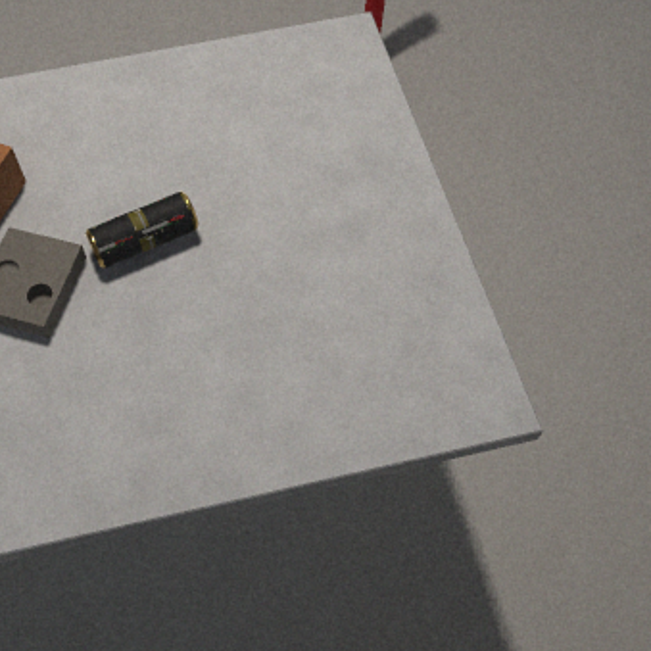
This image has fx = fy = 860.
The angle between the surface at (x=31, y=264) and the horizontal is 0 deg.
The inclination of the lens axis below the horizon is 62 deg.
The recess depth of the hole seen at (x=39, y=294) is 1.8 centimeters.
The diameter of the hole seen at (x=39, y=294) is 3.1 centimeters.
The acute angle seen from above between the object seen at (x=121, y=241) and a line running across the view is 28 deg.
